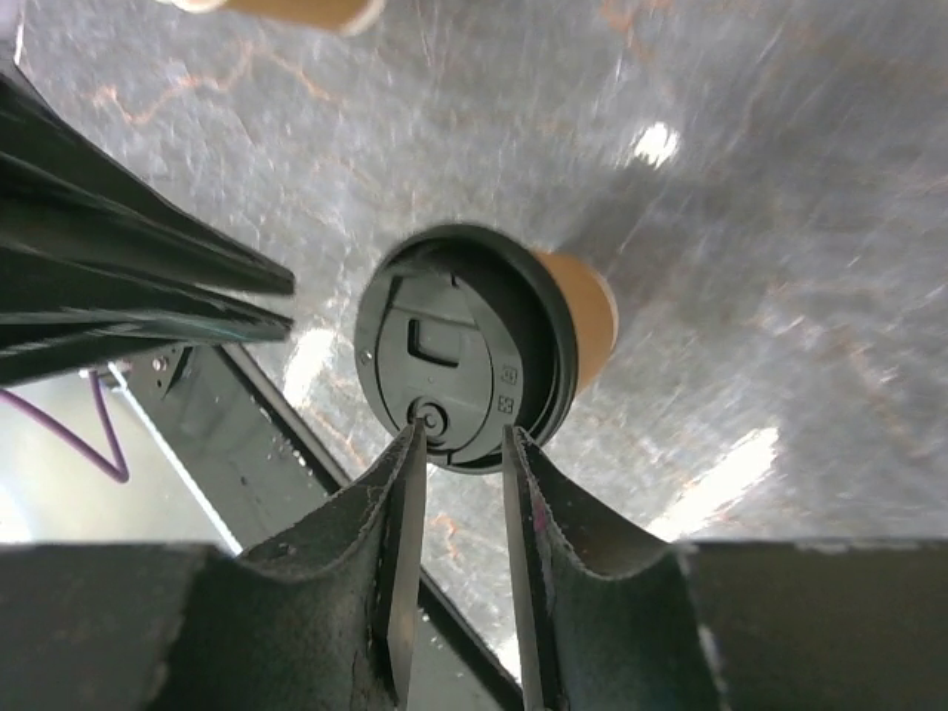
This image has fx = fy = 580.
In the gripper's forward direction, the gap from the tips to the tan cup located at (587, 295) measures 3.4 inches.
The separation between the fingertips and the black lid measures 1.8 inches.
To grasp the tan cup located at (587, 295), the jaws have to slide right.
